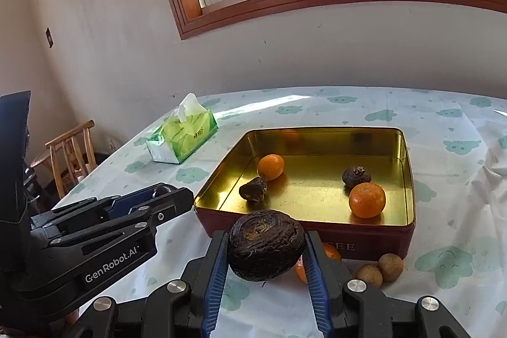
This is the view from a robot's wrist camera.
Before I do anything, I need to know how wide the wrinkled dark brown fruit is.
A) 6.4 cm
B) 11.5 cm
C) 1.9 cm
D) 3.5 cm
D)
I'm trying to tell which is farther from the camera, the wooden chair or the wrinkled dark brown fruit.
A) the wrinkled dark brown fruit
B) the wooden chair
B)
